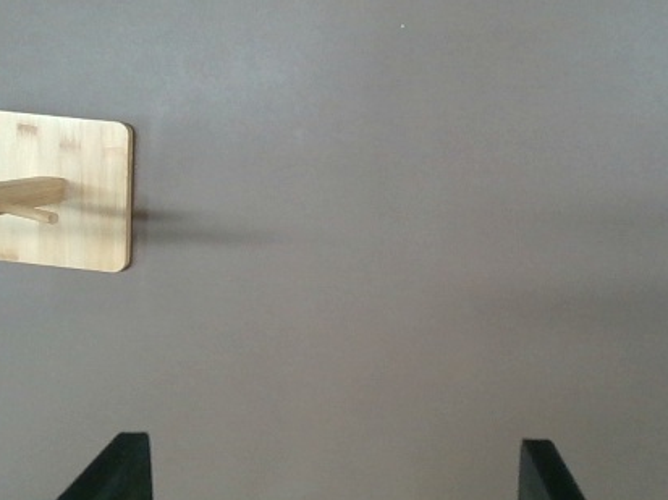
### Need depth of the wooden rack @ 47,193 from the camera. Use centimetres.
64.6 centimeters

### Need depth of the spot at 261,109 from the camera. Use centimetres.
64.9 centimeters

### Need depth of the spot at 230,88 from the camera. Use centimetres.
64.9 centimeters

### Need depth of the spot at 207,468 from the camera. Use centimetres.
73.1 centimeters

### Need depth of the spot at 452,290 from the camera. Use centimetres.
66.1 centimeters

